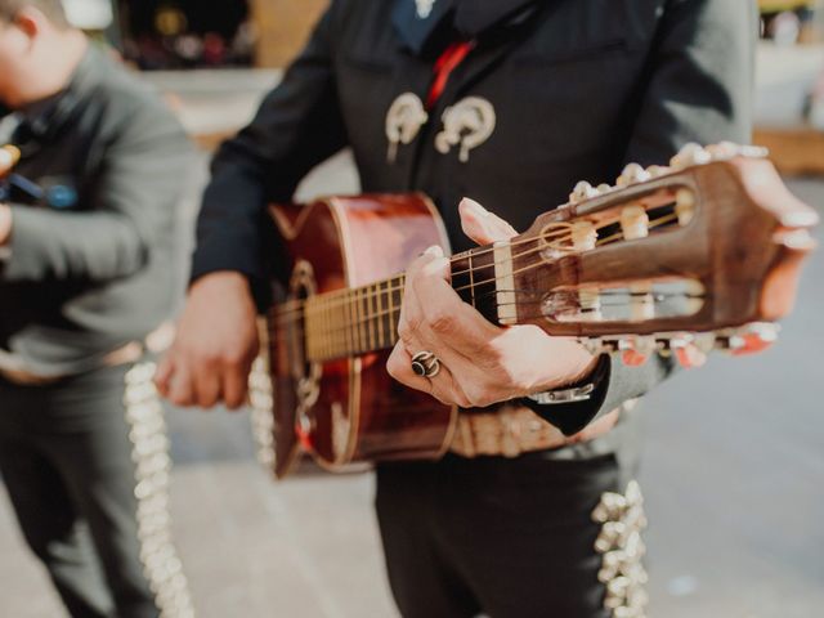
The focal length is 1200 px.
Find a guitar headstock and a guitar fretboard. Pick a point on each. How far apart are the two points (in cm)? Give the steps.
Guitar headstock: at (666, 259), depth ≈ 75.3 cm
Guitar fretboard: at (379, 309), depth ≈ 107.8 cm
Difference across the image ≈ 19.2 cm
Depth difference = 107.8 - 75.3 = 32.5 cm
Straight-line distance = sqrt(difference across the image^2 + depth difference^2) = sqrt(19.2^2 + 32.5^2) = 37.7 cm
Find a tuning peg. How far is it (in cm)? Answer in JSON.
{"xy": [735, 151], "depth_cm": 71.7}
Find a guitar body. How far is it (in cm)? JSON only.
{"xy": [361, 383], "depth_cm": 113.9}
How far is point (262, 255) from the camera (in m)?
1.375
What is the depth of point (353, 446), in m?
1.181
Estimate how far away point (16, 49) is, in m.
1.541
